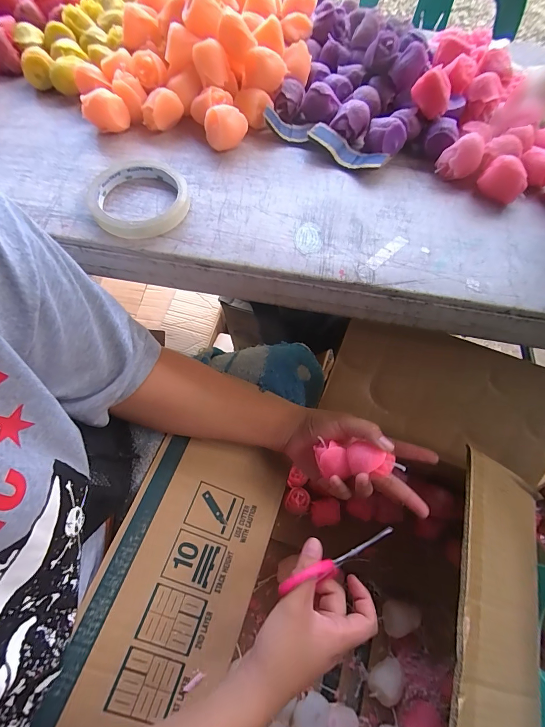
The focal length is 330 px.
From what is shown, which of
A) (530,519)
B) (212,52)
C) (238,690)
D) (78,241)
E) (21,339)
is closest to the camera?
(21,339)

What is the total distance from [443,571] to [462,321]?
1.173 ft

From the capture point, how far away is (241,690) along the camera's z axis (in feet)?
0.801

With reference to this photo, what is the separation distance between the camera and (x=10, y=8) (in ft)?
1.430

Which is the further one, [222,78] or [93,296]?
[222,78]

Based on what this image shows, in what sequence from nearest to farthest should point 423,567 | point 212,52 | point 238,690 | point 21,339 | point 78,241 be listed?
1. point 21,339
2. point 238,690
3. point 78,241
4. point 212,52
5. point 423,567

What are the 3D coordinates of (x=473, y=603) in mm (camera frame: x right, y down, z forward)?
(178, 212, 293)

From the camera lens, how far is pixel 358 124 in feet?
1.196

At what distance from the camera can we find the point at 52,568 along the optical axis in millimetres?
227

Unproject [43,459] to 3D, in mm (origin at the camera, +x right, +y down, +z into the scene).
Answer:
(-156, 65, 225)

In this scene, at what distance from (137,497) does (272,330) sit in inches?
16.35

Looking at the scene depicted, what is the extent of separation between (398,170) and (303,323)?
307mm

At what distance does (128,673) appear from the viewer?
29.6cm

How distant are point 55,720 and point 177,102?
58.3cm

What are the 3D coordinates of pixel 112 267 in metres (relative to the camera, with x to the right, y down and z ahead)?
(-0.156, -0.094, 0.324)

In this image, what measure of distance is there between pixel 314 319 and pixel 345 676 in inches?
20.17

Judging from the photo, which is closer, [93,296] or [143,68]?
[93,296]

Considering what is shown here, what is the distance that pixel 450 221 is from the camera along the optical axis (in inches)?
13.26

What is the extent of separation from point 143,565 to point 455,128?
0.563 meters

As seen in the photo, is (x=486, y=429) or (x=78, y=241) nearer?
(x=78, y=241)

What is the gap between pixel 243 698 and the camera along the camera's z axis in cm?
24.1

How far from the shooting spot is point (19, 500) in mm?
198

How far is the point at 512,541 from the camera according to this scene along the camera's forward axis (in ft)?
1.147
